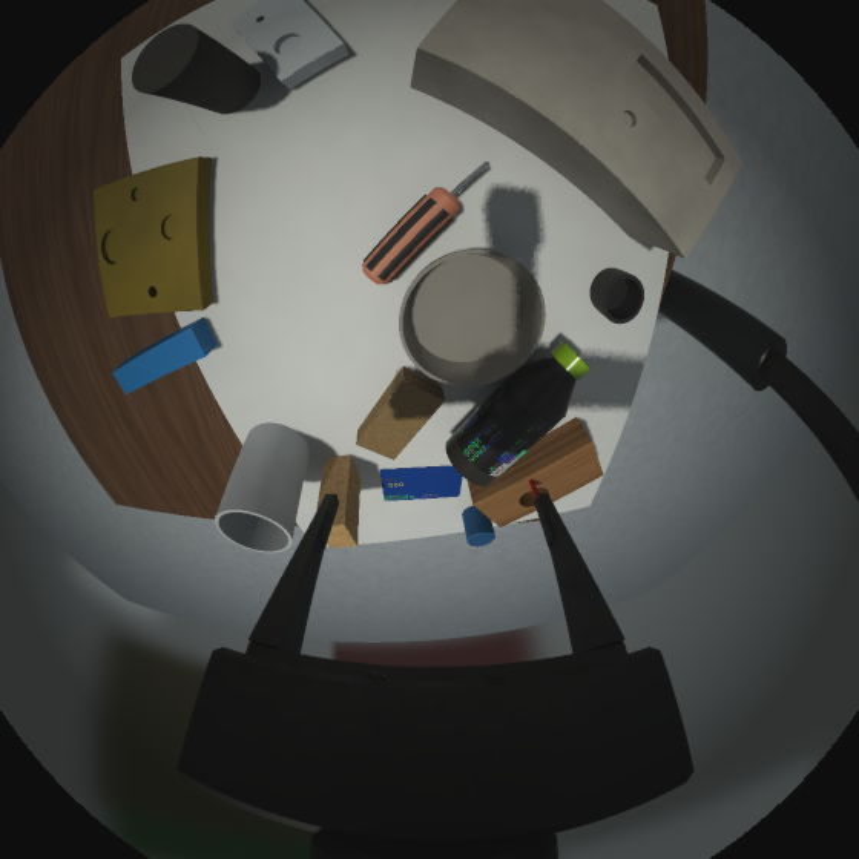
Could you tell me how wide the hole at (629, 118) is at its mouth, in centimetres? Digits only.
0.9
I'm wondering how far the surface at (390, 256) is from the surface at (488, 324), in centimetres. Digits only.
8.7
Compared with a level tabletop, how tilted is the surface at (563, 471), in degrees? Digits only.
0
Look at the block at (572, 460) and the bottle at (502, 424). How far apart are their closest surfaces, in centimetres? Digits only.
2.4
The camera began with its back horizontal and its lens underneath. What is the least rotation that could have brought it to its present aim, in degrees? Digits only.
42
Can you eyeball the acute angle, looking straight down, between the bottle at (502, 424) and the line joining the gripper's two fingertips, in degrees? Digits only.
54
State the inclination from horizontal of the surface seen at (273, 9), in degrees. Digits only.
0
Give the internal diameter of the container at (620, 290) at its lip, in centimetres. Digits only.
3.4
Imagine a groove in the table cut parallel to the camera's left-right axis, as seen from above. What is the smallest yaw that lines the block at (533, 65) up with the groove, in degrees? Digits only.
28
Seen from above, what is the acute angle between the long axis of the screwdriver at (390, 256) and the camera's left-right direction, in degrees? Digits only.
46
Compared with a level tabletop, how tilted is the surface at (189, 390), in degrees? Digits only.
0
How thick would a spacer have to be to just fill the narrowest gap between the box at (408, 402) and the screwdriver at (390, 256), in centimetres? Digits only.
6.9
